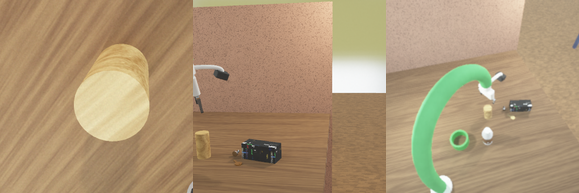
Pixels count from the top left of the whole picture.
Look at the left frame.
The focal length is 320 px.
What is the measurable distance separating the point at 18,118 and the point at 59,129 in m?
0.040

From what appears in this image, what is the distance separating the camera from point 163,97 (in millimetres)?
275

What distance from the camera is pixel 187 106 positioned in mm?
275

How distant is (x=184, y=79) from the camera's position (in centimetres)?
26.8

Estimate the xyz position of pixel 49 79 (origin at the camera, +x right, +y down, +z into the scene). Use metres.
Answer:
(-0.041, -0.015, 0.285)

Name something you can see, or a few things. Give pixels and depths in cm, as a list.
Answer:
- cylinder (114, 94): 18.9 cm

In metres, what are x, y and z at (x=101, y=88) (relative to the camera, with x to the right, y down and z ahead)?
(0.003, -0.005, 0.189)

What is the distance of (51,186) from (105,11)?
17.8 cm

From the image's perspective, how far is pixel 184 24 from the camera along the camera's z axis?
0.254 m

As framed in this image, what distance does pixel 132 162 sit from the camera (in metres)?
0.300

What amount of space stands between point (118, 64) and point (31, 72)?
11.1 cm

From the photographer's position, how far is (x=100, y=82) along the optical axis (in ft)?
0.616

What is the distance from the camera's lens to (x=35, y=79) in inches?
11.28

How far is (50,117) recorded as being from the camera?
0.297m
